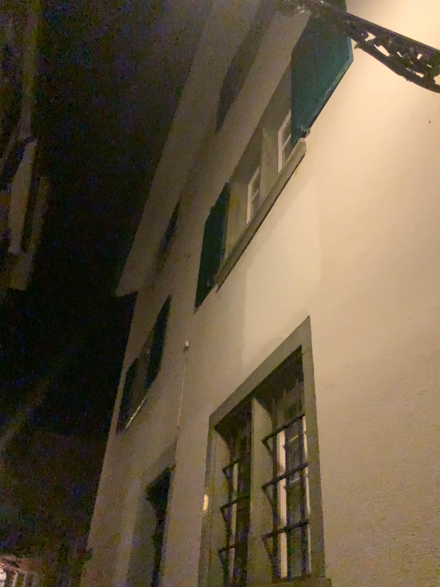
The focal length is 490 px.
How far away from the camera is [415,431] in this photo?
1750 mm

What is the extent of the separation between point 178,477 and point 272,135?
136 inches

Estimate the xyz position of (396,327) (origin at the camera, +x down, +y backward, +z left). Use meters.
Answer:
(0.17, -2.02, -0.73)

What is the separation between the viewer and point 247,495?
3316 mm

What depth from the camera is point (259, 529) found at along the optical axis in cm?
298

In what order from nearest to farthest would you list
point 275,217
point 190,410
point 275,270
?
point 275,270 < point 275,217 < point 190,410

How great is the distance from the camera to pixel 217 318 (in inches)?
189

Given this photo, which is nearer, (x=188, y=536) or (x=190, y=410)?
(x=188, y=536)

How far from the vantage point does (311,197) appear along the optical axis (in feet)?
10.7

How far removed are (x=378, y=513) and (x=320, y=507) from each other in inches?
19.8

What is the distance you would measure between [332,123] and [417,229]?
4.78 feet

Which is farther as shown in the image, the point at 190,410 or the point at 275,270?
the point at 190,410

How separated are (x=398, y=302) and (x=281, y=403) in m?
1.31

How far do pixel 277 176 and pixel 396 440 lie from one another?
2710 millimetres

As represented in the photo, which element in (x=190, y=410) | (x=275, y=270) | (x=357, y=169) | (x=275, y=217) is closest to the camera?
(x=357, y=169)

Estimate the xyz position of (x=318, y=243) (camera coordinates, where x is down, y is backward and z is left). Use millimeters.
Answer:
(-271, -2990, -606)

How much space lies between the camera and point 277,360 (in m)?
3.16

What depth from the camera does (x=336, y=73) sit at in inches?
130

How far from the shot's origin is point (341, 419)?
2.26 m

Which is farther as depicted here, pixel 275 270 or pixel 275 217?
pixel 275 217

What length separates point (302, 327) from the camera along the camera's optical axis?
293 centimetres

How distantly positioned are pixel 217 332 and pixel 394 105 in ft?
9.03

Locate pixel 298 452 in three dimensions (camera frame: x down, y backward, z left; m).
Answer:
(0.92, -2.74, -0.44)
